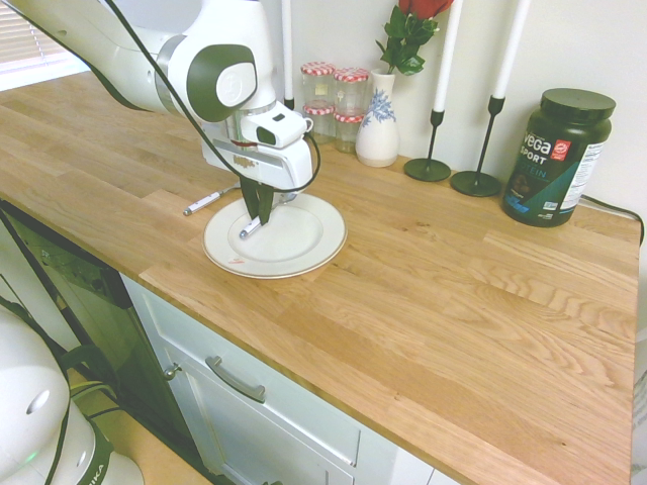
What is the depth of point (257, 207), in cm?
69.8
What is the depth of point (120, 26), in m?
0.453
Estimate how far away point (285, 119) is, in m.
0.562
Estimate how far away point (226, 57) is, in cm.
44.0
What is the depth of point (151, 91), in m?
0.457
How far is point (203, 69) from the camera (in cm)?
42.7
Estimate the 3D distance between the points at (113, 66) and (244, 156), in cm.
21.0
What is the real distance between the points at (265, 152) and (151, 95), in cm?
17.5
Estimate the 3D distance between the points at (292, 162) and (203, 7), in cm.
21.0
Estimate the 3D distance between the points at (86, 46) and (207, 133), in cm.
22.5
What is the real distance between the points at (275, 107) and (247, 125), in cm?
5.3
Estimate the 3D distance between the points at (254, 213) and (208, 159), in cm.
11.8
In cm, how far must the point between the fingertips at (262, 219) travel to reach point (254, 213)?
2.2
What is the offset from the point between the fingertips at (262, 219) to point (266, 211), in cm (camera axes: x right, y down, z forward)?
1.1, -1.2, -2.5
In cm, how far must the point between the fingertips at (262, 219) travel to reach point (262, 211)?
3.4
